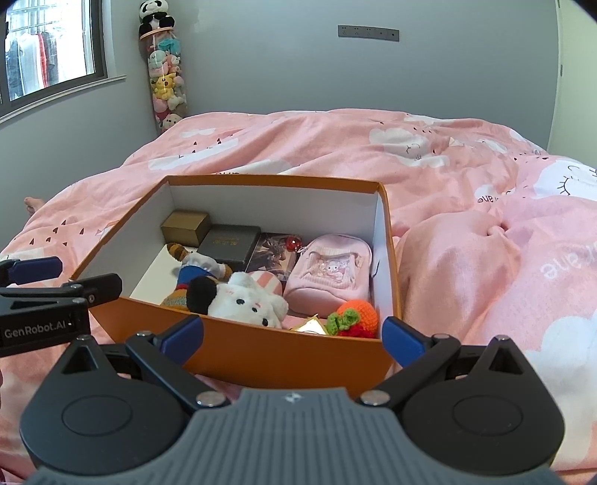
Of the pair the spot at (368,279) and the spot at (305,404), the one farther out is the spot at (368,279).
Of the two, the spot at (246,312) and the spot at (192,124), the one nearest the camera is the spot at (246,312).
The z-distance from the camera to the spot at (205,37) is 164.2 centimeters.
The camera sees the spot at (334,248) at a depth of 34.1 centimeters.
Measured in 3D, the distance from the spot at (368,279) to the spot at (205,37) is 237.9 centimeters.
